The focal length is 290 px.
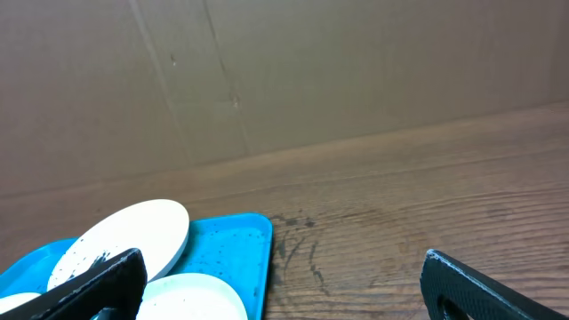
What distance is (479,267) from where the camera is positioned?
0.903 feet

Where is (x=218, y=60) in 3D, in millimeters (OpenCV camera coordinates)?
(-125, -193, 568)

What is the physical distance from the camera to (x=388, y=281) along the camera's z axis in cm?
28.6

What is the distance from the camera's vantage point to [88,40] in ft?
1.895

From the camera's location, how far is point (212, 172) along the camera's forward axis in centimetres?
61.7

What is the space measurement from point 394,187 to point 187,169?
454mm

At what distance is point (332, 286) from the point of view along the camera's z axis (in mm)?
296

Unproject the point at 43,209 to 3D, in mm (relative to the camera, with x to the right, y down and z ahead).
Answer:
(-547, 116, 654)

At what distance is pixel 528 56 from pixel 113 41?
777mm

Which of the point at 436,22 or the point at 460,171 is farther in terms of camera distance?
the point at 436,22

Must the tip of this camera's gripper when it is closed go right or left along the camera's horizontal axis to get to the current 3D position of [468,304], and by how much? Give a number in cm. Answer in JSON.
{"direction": "right", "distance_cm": 4.7}

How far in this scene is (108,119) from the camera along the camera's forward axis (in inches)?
25.63

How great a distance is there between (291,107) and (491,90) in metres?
0.378

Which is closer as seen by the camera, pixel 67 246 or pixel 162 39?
pixel 67 246

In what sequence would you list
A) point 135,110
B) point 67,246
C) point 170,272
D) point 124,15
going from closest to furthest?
1. point 170,272
2. point 67,246
3. point 124,15
4. point 135,110

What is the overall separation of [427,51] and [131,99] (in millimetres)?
603

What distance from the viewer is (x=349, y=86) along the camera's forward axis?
562 millimetres

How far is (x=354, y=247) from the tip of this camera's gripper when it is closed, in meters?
0.264

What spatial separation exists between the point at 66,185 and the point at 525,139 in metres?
1.001

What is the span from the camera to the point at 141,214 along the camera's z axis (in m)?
0.459

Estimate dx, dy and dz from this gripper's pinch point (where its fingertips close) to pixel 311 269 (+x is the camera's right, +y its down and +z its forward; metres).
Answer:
(0.033, 0.089, 0.227)

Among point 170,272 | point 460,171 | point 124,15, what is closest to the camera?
point 170,272

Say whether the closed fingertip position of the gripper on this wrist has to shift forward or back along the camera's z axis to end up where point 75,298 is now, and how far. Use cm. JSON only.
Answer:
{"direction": "back", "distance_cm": 3.1}

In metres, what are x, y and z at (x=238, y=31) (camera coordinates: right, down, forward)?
(-0.081, -0.239, 0.540)

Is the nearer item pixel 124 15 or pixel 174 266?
pixel 174 266

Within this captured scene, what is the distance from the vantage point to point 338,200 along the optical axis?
42.4 centimetres

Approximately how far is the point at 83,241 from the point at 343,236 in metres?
0.377
